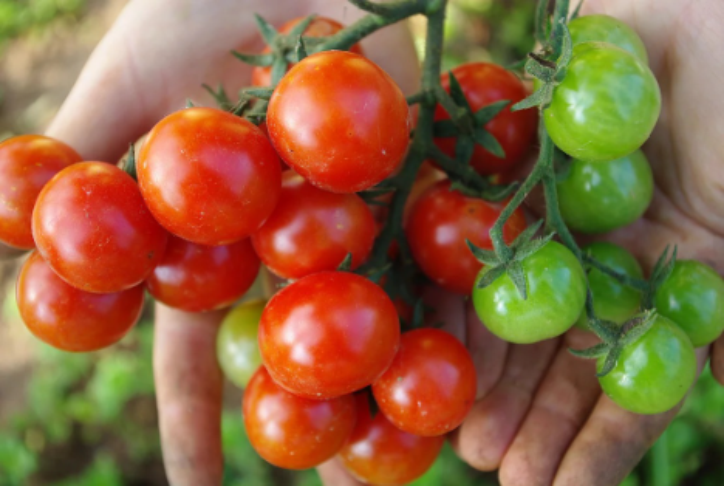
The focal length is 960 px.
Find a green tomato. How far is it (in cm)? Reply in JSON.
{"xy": [602, 104], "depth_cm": 18.3}
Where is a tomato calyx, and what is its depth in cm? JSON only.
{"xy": [511, 259], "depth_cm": 19.6}
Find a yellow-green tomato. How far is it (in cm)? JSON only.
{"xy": [542, 297], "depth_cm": 19.1}
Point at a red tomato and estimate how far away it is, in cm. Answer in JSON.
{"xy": [209, 175], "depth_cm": 18.4}
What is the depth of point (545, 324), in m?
0.193
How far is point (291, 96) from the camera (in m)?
0.184
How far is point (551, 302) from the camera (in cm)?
19.1
